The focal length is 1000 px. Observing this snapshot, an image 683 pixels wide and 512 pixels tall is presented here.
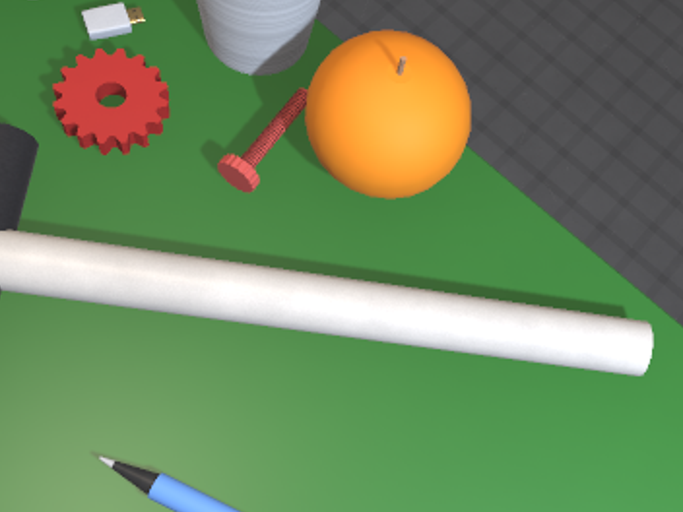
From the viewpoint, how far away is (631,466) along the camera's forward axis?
1.401 feet

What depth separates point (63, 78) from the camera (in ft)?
1.546

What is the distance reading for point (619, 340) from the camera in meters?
0.423

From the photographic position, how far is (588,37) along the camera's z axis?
1.278m

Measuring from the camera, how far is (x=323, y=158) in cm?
43.7

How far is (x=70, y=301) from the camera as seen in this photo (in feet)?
1.426

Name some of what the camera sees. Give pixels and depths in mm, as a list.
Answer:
- gear [105,82]: 466 mm
- hammer [202,289]: 416 mm

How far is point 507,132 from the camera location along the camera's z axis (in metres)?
1.210
